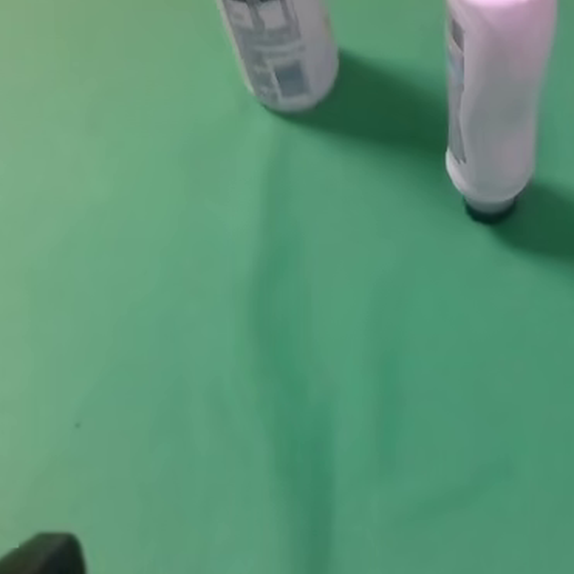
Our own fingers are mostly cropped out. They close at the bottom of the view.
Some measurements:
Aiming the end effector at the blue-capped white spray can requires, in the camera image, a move up.
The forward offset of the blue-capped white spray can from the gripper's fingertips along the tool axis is 12.9 inches.
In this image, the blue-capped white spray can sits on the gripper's left.
